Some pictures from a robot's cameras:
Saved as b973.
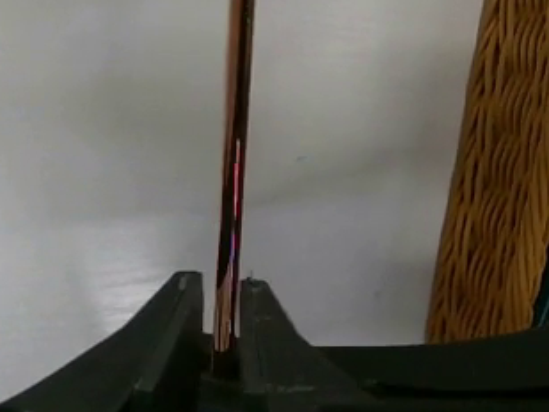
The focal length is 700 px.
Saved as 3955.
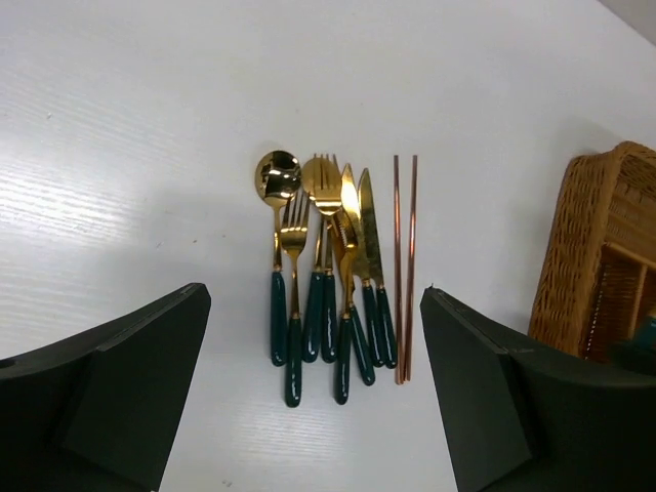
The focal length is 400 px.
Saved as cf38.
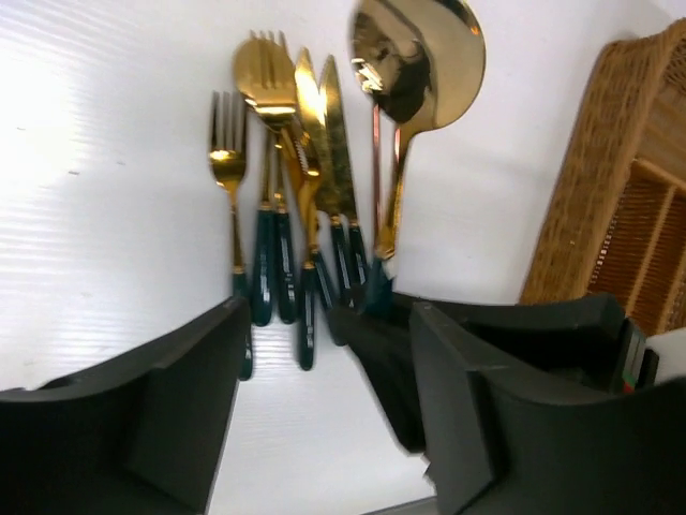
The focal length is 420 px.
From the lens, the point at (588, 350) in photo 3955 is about 0.51 m away.
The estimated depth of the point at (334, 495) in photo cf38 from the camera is 0.38 m.
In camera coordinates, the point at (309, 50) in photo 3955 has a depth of 0.35 m.
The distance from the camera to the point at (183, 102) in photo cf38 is 0.24 m.
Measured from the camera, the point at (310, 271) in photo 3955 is 0.36 m away.
